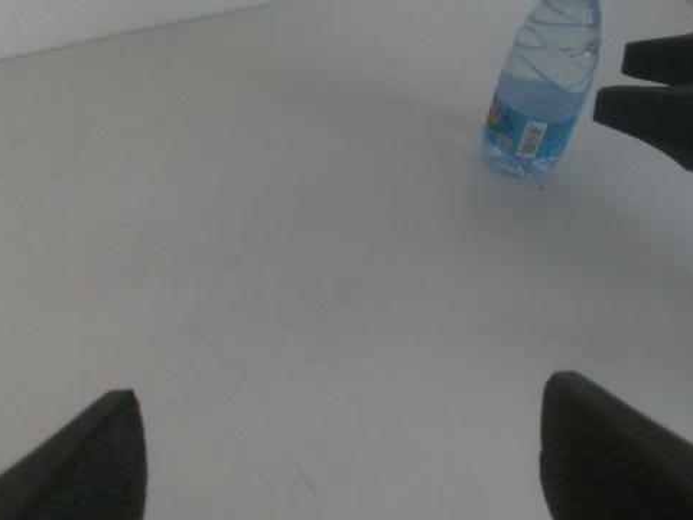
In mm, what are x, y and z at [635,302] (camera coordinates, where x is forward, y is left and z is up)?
(449, -195, -29)

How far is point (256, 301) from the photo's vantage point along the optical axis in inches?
16.78

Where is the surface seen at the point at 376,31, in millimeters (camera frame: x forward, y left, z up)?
(669, -30, 233)

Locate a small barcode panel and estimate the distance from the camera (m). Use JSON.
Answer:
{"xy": [530, 137], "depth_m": 0.488}

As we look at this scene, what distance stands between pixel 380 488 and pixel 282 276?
0.515 ft

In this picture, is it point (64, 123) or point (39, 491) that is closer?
point (39, 491)

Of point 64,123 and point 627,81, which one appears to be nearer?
point 64,123

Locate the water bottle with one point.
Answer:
[542, 90]

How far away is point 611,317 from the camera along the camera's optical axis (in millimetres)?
440

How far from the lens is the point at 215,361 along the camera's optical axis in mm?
393

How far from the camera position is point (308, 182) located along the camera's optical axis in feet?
1.67

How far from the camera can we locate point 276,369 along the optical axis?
39.3 cm

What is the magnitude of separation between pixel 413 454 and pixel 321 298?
0.12 metres

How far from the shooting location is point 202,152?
0.52 meters

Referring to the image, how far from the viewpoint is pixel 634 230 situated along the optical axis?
497 millimetres

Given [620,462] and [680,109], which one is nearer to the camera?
[620,462]

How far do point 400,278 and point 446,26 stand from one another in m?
0.35

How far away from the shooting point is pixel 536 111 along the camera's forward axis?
1.547 ft

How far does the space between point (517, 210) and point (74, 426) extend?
1.455ft
